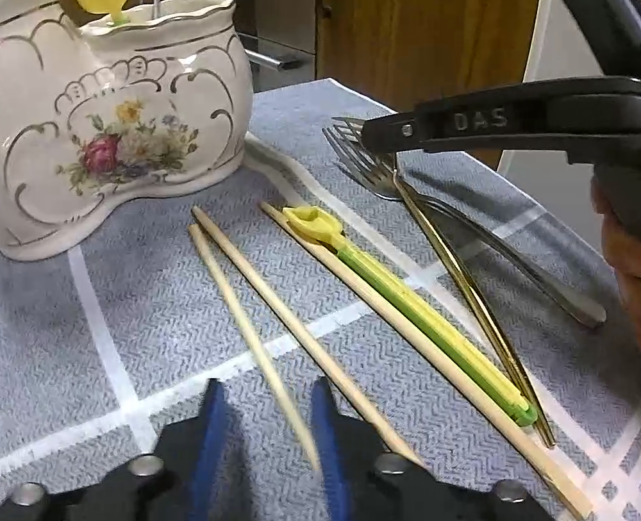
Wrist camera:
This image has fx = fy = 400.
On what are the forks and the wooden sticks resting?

They are resting on a greyish-blue cloth with white stripes.

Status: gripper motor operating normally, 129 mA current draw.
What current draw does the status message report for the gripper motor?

129 mA

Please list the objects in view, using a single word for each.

Pot, forks, chopsticks, utensil, cloth, gripper

Now determine: the surface at (531, 74) or the grey cloth at pixel (25, 338), which is farther from the camera? Return JSON.

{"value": "surface at (531, 74)"}

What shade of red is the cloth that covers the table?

The cloth is not red; it is greyish blue with white stripes.

